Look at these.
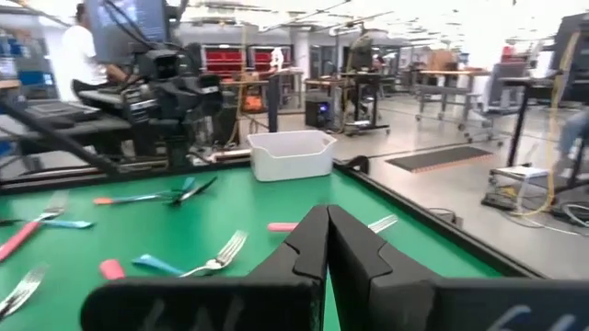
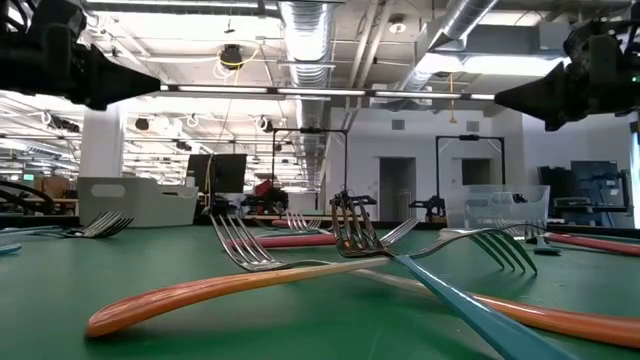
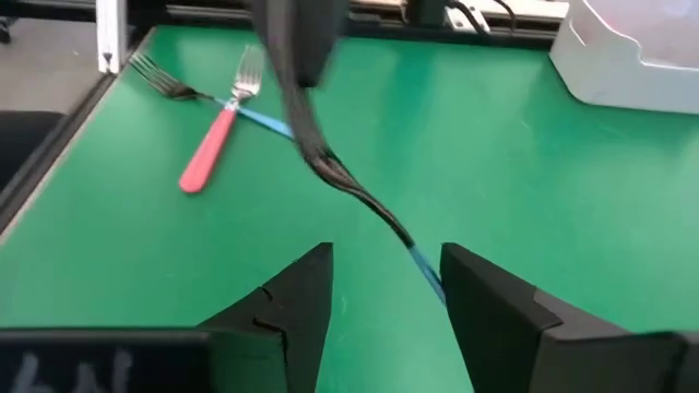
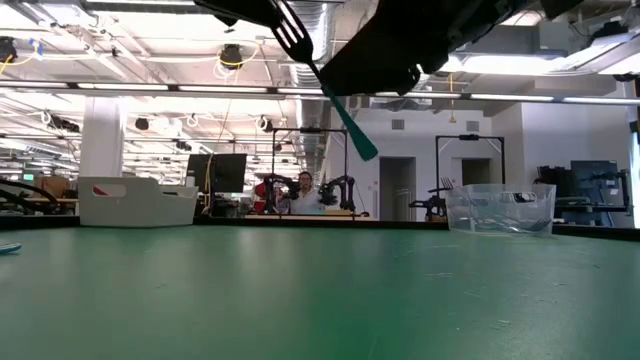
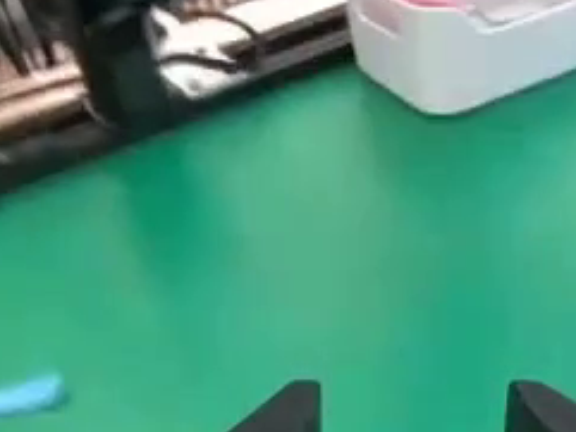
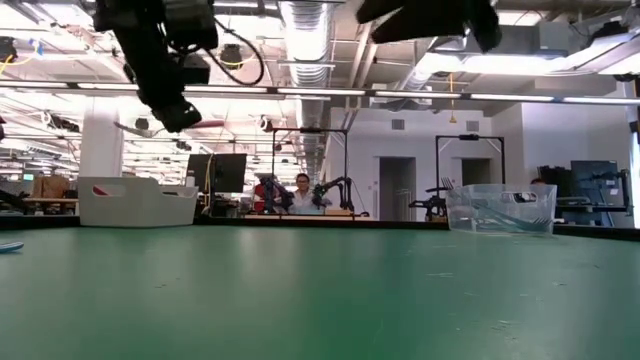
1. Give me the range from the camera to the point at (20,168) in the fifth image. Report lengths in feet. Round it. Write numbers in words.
two feet
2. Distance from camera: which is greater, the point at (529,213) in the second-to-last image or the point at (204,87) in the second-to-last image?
the point at (204,87) in the second-to-last image
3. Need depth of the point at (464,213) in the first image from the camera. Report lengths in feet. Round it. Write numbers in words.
eight feet
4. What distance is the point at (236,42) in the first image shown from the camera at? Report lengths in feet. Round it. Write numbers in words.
fifteen feet
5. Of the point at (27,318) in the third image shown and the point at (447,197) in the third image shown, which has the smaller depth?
the point at (27,318) in the third image shown
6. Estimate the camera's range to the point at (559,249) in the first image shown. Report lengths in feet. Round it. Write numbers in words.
six feet
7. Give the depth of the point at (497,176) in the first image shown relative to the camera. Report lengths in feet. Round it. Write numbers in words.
ten feet
